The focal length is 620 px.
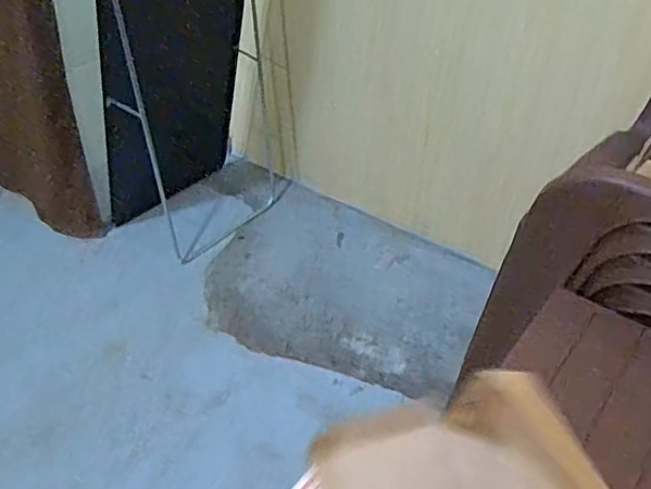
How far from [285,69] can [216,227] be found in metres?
0.51

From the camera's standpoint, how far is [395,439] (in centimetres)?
59.5

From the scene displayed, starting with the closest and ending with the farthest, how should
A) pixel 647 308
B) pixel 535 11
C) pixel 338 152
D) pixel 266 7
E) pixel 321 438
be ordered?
pixel 321 438, pixel 647 308, pixel 535 11, pixel 266 7, pixel 338 152

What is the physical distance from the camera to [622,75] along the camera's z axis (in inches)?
50.08

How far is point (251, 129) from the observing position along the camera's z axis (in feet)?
6.37

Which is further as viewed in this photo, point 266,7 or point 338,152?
point 338,152

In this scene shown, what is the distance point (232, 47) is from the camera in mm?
1727

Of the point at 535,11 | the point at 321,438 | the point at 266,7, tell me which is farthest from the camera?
the point at 266,7

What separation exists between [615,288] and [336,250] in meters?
1.02

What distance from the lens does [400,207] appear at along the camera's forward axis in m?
1.81

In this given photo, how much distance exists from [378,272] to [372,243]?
0.12 metres

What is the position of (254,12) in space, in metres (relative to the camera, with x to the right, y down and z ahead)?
(-0.193, -0.631, 1.673)

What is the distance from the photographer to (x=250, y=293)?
161.5 cm

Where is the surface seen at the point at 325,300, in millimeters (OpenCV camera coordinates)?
(-1, 146, 1615)

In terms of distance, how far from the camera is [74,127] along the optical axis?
5.100 ft

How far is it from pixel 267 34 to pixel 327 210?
539 mm

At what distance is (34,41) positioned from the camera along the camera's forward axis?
138.3cm

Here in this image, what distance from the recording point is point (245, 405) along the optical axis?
1.31m

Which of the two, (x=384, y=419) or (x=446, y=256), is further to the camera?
(x=446, y=256)

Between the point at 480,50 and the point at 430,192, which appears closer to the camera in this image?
the point at 480,50

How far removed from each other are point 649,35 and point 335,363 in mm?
950

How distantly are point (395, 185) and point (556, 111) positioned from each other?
53.8 centimetres

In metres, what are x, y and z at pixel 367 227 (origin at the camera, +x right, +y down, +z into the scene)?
(0.125, -0.050, 1.837)
